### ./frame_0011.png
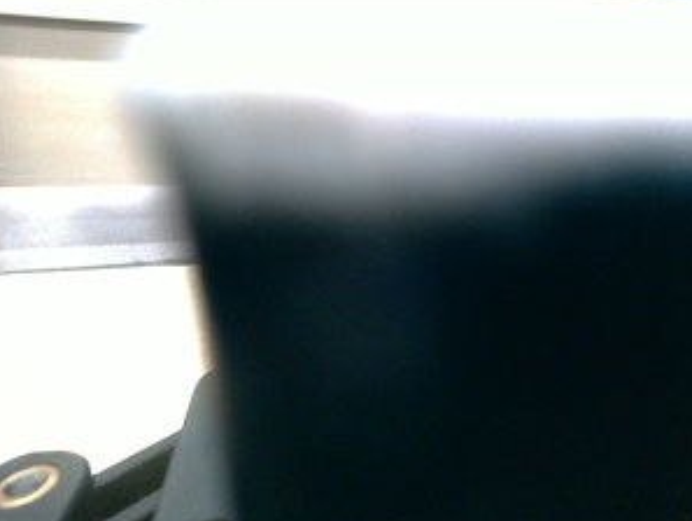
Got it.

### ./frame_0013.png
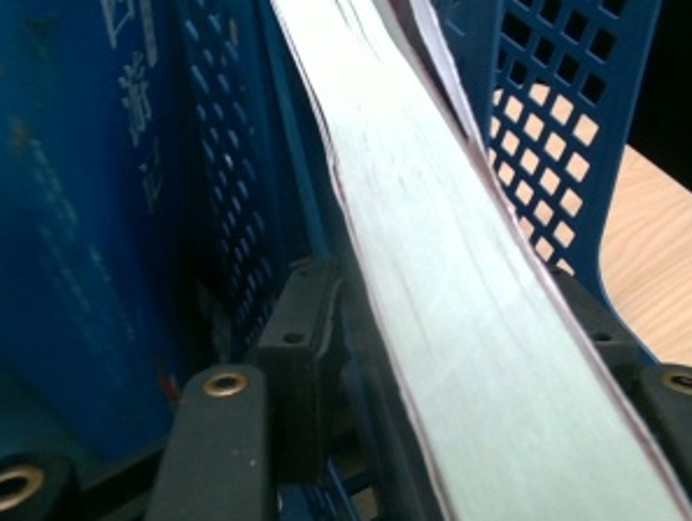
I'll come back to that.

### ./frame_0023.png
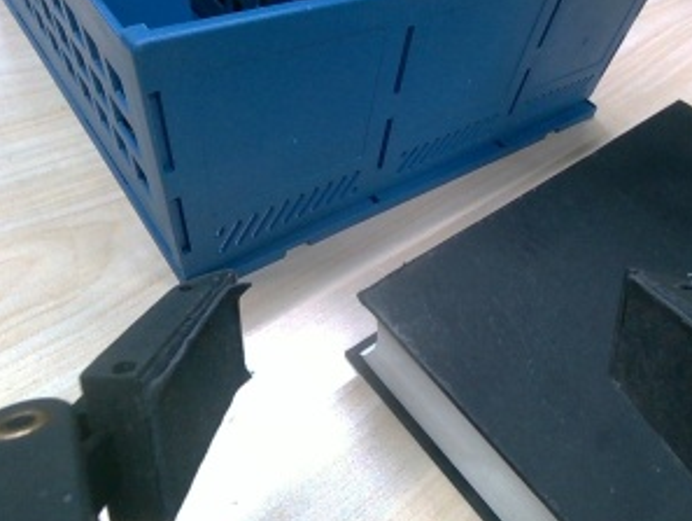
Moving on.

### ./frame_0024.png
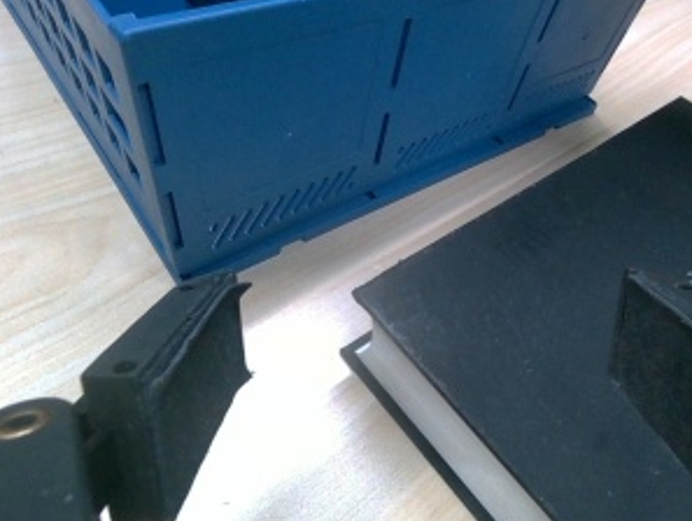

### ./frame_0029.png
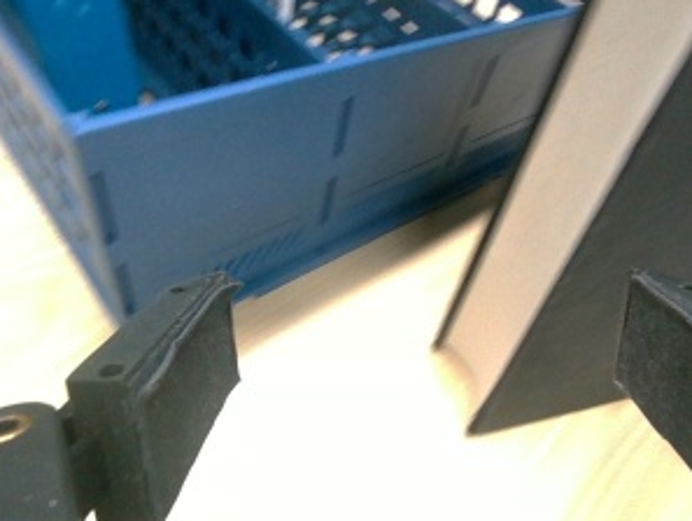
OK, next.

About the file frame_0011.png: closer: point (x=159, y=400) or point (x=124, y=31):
Point (x=159, y=400).
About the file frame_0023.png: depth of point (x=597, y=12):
22 centimetres.
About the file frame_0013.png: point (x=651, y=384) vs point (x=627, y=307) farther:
Point (x=627, y=307).
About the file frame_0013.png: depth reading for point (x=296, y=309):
9 centimetres.
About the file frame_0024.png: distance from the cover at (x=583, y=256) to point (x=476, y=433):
8 centimetres.
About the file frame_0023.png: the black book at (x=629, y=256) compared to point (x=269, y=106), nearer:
Point (x=269, y=106).
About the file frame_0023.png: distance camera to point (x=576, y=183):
19 centimetres.
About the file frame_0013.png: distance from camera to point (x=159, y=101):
19 centimetres.
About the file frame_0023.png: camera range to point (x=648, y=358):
8 centimetres.
